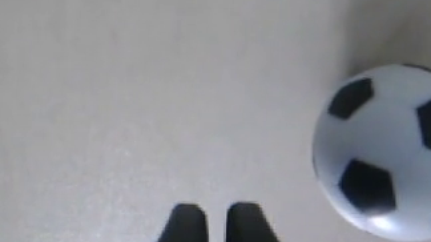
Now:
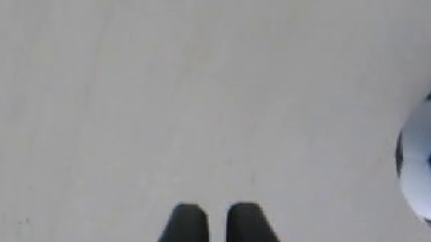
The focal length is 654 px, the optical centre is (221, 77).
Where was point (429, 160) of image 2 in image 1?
[339, 185]
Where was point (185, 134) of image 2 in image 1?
[113, 162]
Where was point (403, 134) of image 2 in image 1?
[314, 148]
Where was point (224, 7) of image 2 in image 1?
[104, 47]
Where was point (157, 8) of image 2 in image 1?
[36, 64]
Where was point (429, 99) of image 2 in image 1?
[330, 112]
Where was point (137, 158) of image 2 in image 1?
[77, 191]
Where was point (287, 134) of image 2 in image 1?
[212, 140]
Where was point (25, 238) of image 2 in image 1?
out of view
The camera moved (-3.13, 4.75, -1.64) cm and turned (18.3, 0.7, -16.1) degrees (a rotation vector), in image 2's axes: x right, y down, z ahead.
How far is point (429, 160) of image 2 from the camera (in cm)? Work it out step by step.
Match in image 1: (339, 185)
Lens distortion: small
Without the rotation = (339, 185) rotated by (-18.3, -0.7, 16.1) degrees = (274, 449)
Disparity in y = 449 - 160 = 289 px
Pixels from centre = 449 - 77 = 372 px
Depth = (focal length × move down - pixels from centre × move ahead) / disparity = (654 × 4.75 - 372 × (-1.64)) / 289 = (3106.5 - (-610.08)) / 289 = 3716.58 / 289 = 12.9 cm
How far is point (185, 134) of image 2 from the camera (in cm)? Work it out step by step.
Match in image 1: (113, 162)
Lens distortion: small
Without the rotation = (113, 162) rotated by (-18.3, -0.7, 16.1) degrees = (42, 350)
Disparity in y = 350 - 134 = 216 px
Pixels from centre = 350 - 77 = 273 px
Depth = (focal length × move down - pixels from centre × move ahead) / disparity = (654 × 4.75 - 273 × (-1.64)) / 216 = (3106.5 - (-447.72)) / 216 = 3554.22 / 216 = 16.5 cm
